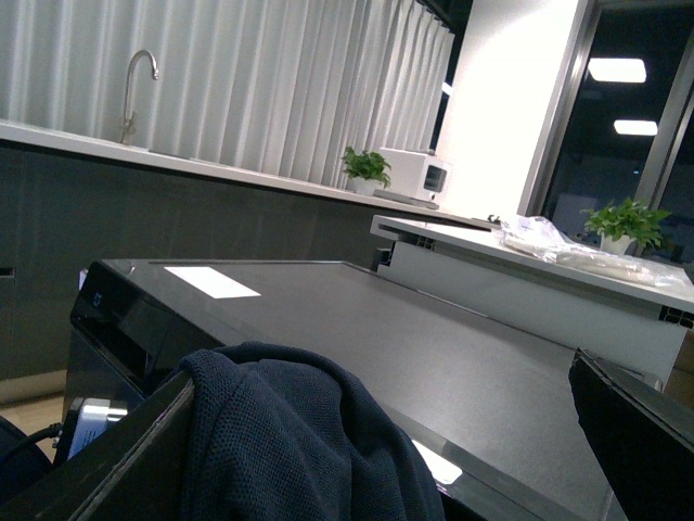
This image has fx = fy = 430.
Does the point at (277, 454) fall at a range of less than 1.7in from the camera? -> no
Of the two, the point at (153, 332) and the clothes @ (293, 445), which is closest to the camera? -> clothes @ (293, 445)
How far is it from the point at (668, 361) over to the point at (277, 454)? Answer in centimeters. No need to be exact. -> 78
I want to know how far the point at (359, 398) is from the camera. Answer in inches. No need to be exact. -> 5
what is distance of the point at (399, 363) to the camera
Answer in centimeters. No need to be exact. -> 47
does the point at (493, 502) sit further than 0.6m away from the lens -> no
